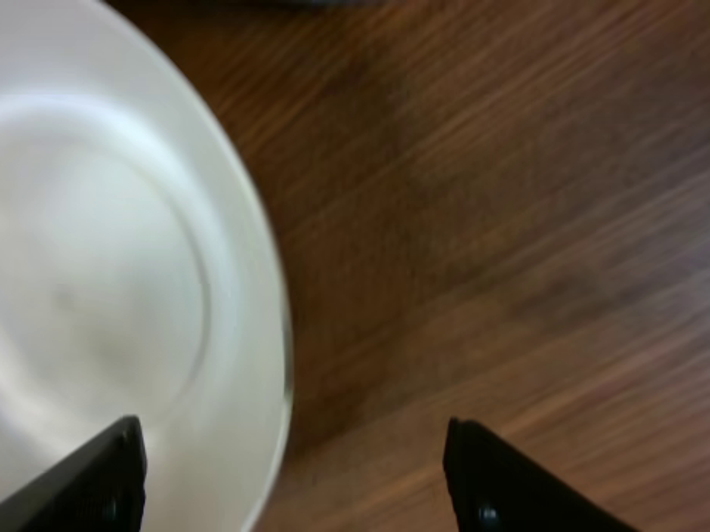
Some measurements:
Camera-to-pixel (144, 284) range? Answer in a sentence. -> It's 168 millimeters away.
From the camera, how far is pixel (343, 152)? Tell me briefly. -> Somewhere near 149 millimeters.
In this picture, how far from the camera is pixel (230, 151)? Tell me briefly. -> 149 millimeters or so.
